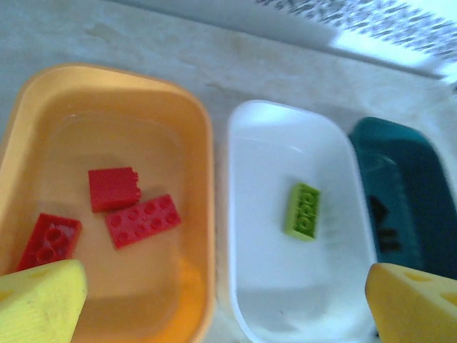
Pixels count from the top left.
Pushing the lime green brick seen at <303, 203> rightward: does that bring it nearer the image centre?
A. yes
B. no
B
After a horizontal flip (left swapped with right), which half of the image would the lime green brick seen at <303, 203> be in, right or left?
A. left
B. right
A
Would a person facing the camera need to reach to their left to get the dark teal plastic tray seen at <411, 207>?
A. no
B. yes
B
